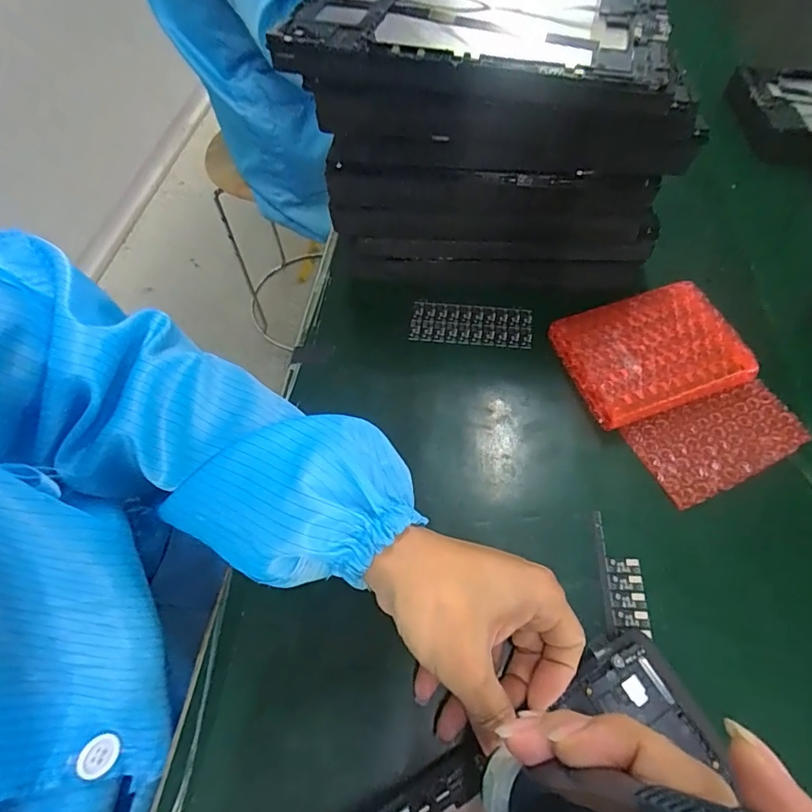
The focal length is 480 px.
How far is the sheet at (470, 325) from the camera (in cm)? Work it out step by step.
Edge pixels: (409, 321), (533, 331)
Physical size ≈ 10.2 cm
Size in pixels = √((533 − 409)² + (331 − 321)²) = 124 px
Distance from the camera = focal length × physical size / size in pixels = 480 × 10.2 / 124 = 39.5 cm
